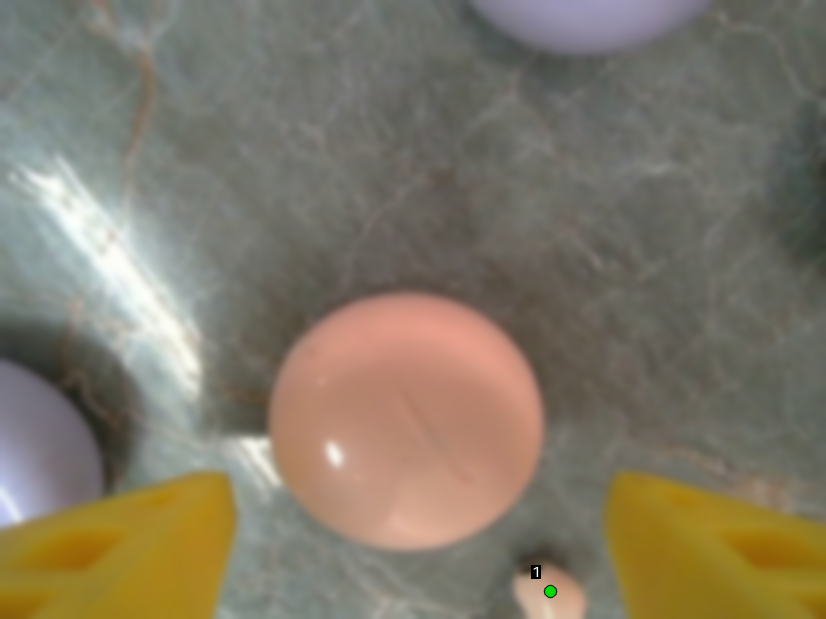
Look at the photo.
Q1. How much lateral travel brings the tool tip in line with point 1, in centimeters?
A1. right: 2.9cm

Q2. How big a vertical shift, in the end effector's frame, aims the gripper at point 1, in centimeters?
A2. down: 3.2cm

